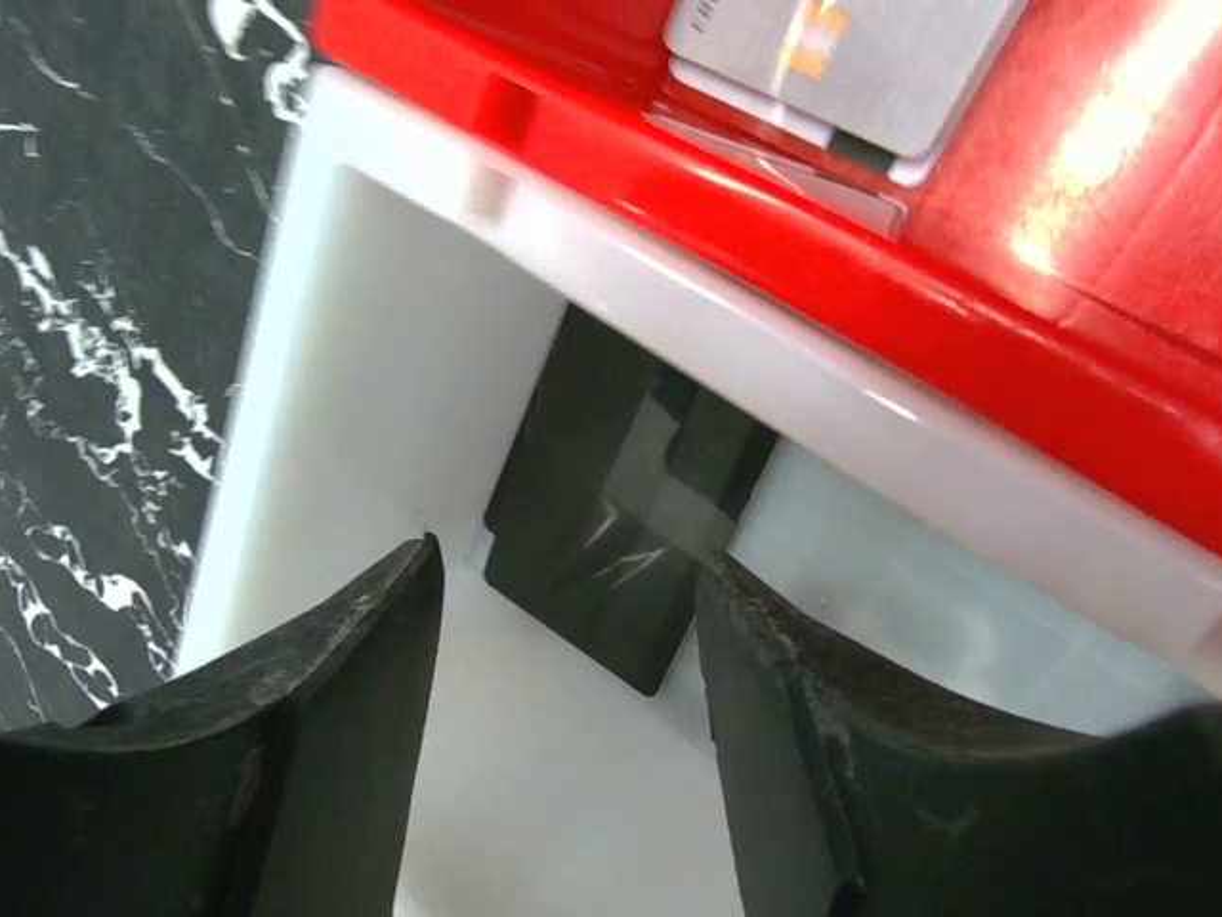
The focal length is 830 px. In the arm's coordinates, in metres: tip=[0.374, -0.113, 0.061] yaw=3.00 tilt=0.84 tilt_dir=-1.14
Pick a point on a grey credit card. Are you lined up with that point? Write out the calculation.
Grey credit card: at (875, 65)
Where the gripper would land, going straight down: (654, 518)
Offset right in the image ≈ 0.041 m
Offset up in the image ≈ 0.086 m
Image right, in the arm's axes = (cos(yaw), sin(yaw)) = (cos(3.00), sin(3.00)) = (-0.990, 0.141)
Image up, in the arm's axes = (-sin(yaw), cos(yaw)) = (-0.141, -0.990)
Move = offset right × image right + offset up × image up = 0.041 × (-0.990, 0.141) + 0.086 × (-0.141, -0.990) = (-0.053, -0.079) m
Goal = tip + move = (0.374, -0.113) + (-0.053, -0.079) = (0.321, -0.192) m
Length of the move = √((-0.053)² + (-0.079)²) = 0.095 m
Lined up (within 0.02 m)? 0.095 ≥ 0.02, so no
